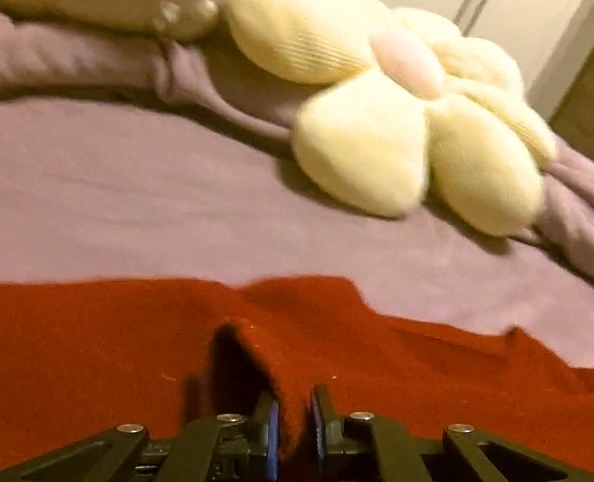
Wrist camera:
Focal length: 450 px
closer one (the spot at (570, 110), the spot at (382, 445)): spot at (382, 445)
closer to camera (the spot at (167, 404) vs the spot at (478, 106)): spot at (167, 404)
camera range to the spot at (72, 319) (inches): 8
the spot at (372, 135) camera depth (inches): 18
